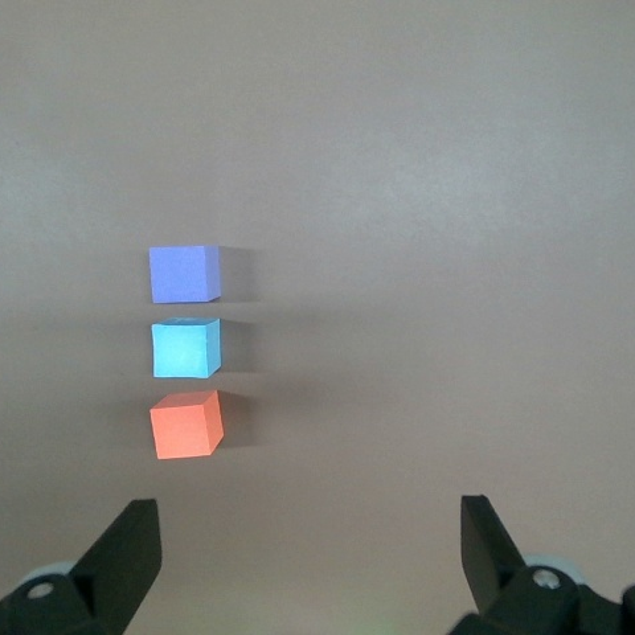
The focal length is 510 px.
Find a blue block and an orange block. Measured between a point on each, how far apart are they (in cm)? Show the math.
Blue block: at (187, 343), depth ≈ 54.6 cm
Orange block: at (187, 417), depth ≈ 57.4 cm
Offset across the image ≈ 8.5 cm
Depth offset = 57.4 - 54.6 = 2.8 cm
Total distance = √(offset across the image² + depth offset²) = √(8.5² + 2.8²) = 8.9 cm
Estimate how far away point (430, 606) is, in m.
0.671
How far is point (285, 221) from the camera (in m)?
0.597
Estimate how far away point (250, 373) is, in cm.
62.7
